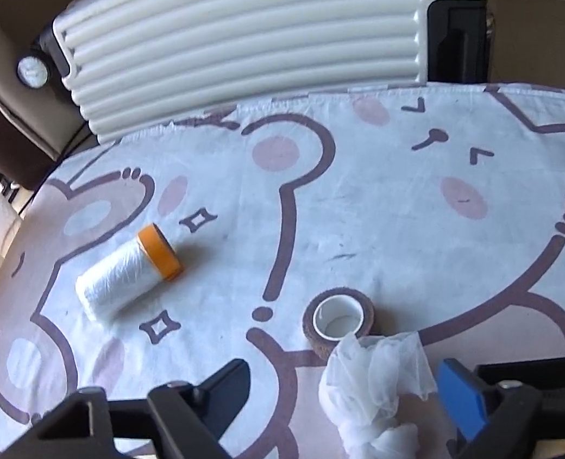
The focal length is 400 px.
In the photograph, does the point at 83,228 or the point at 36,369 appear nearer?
the point at 36,369

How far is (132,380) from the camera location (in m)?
0.265

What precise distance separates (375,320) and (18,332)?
13.52 inches

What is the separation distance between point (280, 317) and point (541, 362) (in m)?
0.169

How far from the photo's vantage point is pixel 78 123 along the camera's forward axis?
52.5cm

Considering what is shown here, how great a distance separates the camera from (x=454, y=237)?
26.9 cm

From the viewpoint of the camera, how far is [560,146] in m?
0.299

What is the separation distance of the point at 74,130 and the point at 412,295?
0.516 m

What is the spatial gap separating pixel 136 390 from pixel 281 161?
22.9 cm

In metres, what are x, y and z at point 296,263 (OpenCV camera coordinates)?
(0.010, 0.024, 0.291)

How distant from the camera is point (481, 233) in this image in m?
0.265

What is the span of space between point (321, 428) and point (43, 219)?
412 mm

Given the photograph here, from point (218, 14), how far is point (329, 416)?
36.2 cm

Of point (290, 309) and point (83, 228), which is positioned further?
point (83, 228)

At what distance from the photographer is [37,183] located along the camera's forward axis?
0.531 metres

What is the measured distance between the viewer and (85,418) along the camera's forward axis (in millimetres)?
80

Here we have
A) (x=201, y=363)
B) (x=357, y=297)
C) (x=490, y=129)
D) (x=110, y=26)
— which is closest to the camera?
(x=357, y=297)

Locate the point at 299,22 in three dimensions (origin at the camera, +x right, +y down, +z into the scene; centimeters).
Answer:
(0.9, -20.3, 36.0)

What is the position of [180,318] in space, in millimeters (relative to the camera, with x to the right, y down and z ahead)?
(-77, 63, 288)

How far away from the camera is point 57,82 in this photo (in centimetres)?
44.5

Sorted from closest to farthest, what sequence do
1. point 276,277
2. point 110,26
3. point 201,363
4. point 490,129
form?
point 201,363, point 276,277, point 490,129, point 110,26

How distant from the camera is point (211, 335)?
0.272 m

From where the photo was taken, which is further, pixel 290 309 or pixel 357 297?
pixel 290 309
